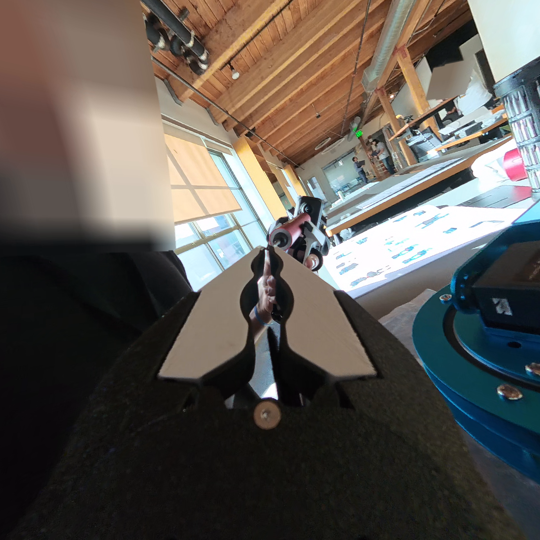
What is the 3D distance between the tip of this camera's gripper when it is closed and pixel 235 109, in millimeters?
5027

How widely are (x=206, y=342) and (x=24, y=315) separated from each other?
20.6 cm

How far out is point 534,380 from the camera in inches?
3.20

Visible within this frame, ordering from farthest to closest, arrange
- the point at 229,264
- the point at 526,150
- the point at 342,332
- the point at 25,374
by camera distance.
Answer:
the point at 229,264, the point at 526,150, the point at 25,374, the point at 342,332

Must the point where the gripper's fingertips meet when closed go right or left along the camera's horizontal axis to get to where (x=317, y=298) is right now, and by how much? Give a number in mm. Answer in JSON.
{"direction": "right", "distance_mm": 20}

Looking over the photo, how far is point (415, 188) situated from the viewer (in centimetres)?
95.7

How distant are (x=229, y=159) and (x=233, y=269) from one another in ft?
17.054

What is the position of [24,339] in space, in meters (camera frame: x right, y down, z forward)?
(-0.188, 0.053, 0.174)

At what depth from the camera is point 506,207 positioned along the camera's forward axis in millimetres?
372

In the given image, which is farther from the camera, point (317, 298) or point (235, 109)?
point (235, 109)

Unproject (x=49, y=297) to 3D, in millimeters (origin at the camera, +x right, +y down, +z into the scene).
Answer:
(-198, 25, 203)

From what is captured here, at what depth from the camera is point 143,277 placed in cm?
29.6

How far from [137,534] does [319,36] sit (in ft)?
18.917

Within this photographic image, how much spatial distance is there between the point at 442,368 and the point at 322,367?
77 millimetres

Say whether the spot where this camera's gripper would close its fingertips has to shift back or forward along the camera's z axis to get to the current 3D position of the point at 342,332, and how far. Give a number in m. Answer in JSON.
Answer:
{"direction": "back", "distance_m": 0.076}

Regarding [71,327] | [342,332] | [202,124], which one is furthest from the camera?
[202,124]

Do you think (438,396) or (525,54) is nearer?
(438,396)

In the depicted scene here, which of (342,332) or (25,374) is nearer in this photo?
(342,332)

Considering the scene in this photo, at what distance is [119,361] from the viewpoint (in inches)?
2.63

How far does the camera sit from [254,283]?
102 mm

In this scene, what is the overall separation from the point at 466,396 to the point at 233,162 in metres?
5.271

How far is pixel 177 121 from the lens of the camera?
119.31 inches

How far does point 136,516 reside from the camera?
38 mm

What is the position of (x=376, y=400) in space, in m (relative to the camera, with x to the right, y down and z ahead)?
(0.027, 0.033, 0.058)

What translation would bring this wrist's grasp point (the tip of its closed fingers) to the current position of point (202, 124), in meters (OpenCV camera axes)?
(-1.140, -2.464, 3.700)

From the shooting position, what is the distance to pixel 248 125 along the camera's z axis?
492.4 cm

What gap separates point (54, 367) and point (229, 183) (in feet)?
15.564
